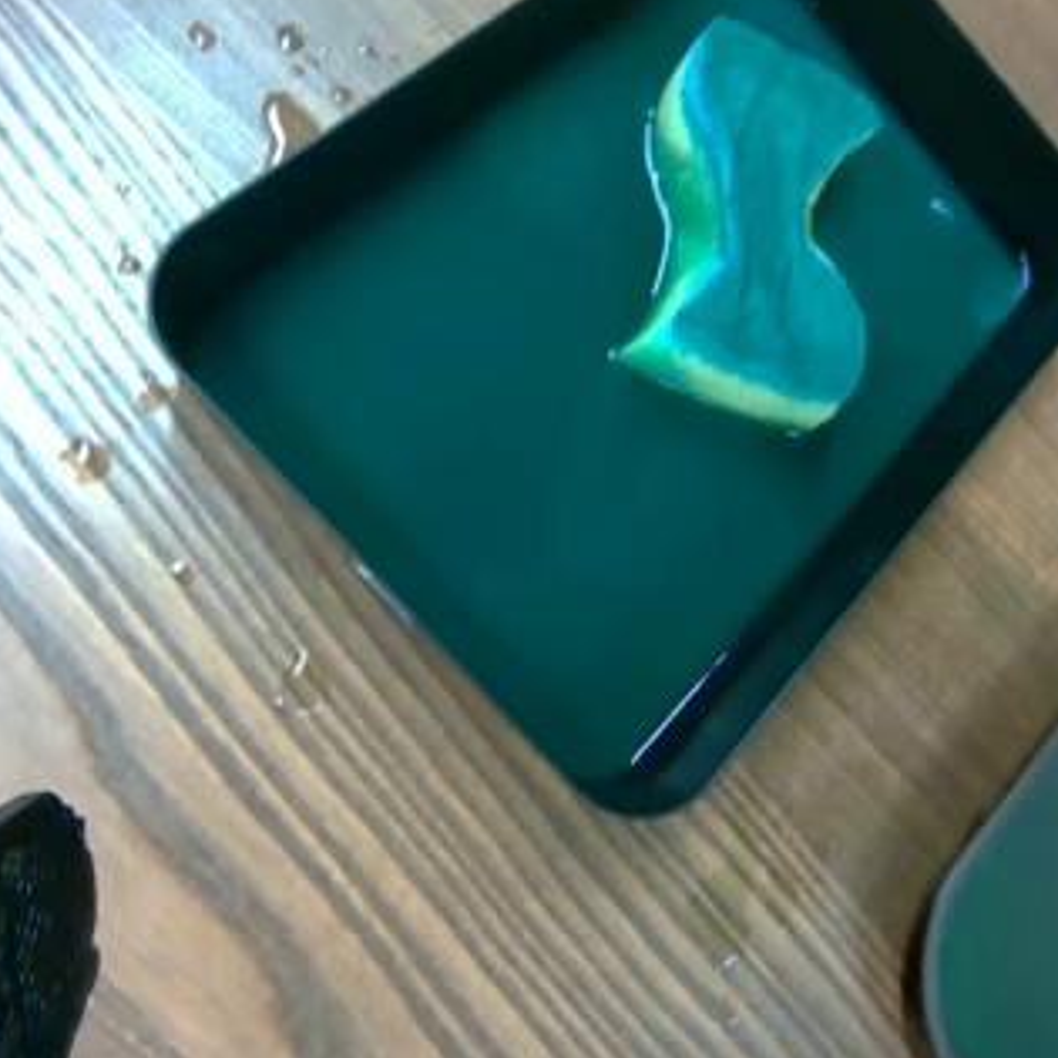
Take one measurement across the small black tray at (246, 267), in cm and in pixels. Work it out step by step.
Physical size ≈ 18.9 cm
Edge pixels: (441, 59), (902, 538)
Size in pixels = sqrt((902 - 441)^2 + (538 - 59)^2) = 665 px
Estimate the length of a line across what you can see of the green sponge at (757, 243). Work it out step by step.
Physical size ≈ 11.7 cm
Edge pixels: (729, 411), (791, 50)
Size in pixels = sqrt((791 - 729)^2 + (411 - 50)^2) = 366 px
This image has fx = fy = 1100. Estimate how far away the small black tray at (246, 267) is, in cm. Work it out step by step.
Depth = focal length * physical size / size in pixels = 1100 * 18.9 / 665 = 31.3 cm
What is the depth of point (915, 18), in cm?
36.1
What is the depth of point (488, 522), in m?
0.306
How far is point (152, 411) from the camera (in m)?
0.282
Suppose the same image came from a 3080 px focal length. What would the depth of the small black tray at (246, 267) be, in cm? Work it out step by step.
Depth = focal length * physical size / size in pixels = 3080 * 18.9 / 665 = 87.5 cm
